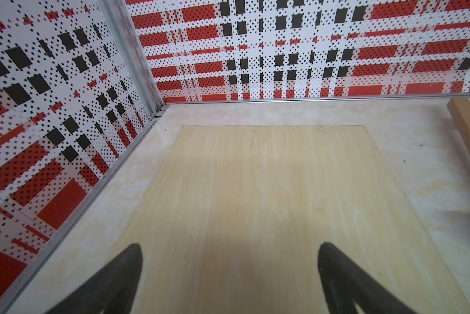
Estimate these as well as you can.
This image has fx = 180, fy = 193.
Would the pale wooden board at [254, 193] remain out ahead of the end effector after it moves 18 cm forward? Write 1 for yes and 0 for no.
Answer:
0
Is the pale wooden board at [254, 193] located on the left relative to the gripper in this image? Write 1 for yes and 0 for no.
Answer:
0
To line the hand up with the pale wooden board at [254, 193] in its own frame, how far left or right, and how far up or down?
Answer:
3.3 cm to the right, then 6.4 cm down
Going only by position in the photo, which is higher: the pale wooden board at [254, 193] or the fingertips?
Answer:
the pale wooden board at [254, 193]
